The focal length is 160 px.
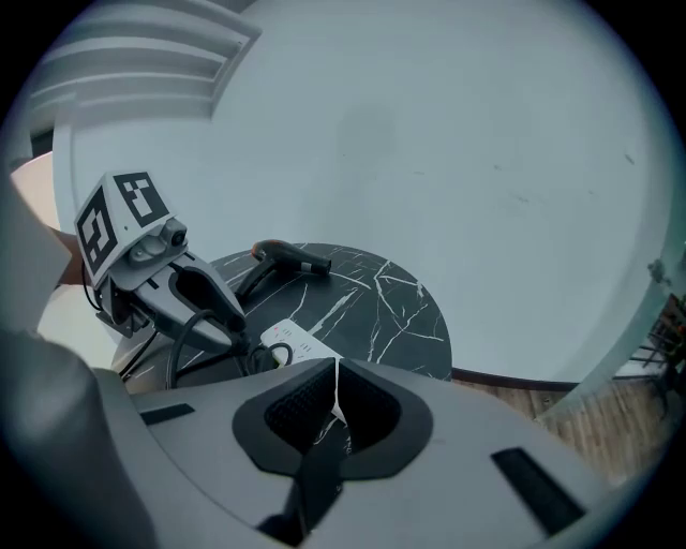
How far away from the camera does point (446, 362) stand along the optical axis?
0.200m

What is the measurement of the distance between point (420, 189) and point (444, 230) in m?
0.170

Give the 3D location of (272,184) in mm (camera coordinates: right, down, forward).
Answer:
(-339, -454, 695)

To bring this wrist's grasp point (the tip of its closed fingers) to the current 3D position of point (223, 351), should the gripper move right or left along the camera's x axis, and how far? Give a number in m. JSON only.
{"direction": "left", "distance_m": 0.113}

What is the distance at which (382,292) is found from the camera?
0.367 metres

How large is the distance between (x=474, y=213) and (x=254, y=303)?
726 millimetres

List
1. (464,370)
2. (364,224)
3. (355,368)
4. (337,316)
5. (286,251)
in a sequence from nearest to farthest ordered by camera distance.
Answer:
(355,368) < (337,316) < (286,251) < (364,224) < (464,370)

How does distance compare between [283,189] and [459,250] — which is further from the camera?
[283,189]

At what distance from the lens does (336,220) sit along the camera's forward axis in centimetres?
66.0

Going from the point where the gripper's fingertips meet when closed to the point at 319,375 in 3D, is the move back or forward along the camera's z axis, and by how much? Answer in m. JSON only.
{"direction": "back", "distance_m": 0.022}

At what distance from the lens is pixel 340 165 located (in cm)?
56.0

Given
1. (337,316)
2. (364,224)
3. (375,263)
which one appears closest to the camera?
(337,316)

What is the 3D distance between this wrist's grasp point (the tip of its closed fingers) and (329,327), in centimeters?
17.0

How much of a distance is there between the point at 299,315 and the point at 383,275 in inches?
10.08

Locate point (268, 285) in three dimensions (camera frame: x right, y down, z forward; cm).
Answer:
(-18.7, 2.2, 38.9)

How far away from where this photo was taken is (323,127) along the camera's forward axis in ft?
1.674

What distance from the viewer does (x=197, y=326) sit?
11.0 centimetres

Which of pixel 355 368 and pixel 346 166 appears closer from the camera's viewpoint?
pixel 355 368

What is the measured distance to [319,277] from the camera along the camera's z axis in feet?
1.413

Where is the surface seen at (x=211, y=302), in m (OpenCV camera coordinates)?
(-0.144, 0.028, 0.149)

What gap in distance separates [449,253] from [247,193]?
3.398ft

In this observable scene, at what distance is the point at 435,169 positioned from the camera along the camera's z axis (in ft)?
1.468

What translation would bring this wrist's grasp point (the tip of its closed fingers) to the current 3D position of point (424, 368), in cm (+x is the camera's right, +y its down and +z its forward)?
(12.5, 7.6, 9.0)

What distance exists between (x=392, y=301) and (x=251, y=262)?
1.543 feet

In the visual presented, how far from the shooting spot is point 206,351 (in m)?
0.128

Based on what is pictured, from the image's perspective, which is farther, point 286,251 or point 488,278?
point 488,278

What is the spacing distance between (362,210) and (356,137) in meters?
0.285
